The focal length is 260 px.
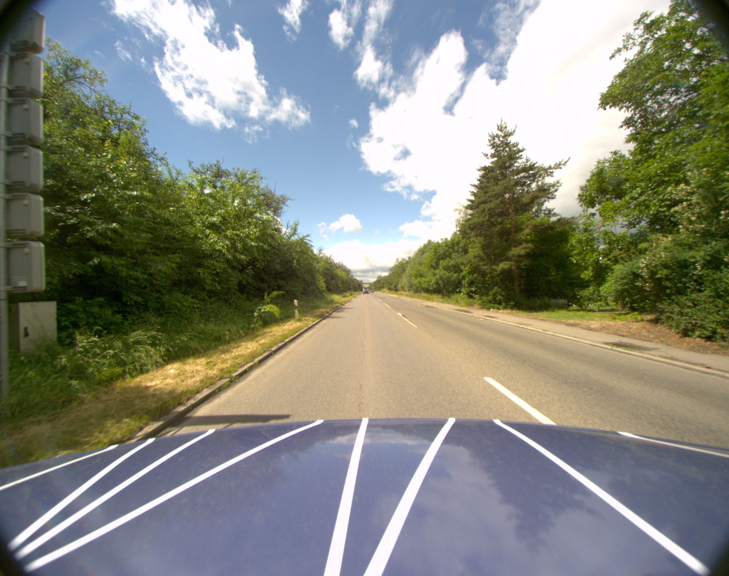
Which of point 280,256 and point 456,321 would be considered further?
point 280,256

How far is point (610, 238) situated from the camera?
439 inches

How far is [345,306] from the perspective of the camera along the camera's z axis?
24116 mm

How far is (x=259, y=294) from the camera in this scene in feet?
68.0

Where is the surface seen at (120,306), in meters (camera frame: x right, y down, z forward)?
(-7.76, 0.49, 8.10)

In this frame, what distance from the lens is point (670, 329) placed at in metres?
7.33

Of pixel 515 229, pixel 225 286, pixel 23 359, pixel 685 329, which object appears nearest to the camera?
pixel 23 359

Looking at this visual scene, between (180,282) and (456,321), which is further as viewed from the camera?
(456,321)

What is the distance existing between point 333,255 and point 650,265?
46981mm

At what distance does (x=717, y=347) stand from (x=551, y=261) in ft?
47.1

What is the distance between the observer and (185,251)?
9817 millimetres

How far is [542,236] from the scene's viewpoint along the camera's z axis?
18.8 metres

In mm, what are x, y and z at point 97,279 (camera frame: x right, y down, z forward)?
(-6986, -285, 6670)

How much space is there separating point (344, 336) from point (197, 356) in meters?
4.36

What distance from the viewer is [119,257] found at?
700 centimetres

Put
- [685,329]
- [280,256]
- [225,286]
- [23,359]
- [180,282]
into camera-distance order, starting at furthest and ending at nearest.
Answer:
[280,256] > [225,286] > [180,282] > [685,329] > [23,359]

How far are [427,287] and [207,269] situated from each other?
3454cm

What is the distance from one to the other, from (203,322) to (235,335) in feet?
6.85

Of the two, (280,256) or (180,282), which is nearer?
(180,282)

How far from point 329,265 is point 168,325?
4300 cm

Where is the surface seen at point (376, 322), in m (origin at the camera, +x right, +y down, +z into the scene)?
(0.52, 1.58, 12.74)

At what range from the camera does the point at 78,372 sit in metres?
4.30

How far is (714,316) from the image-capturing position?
619cm
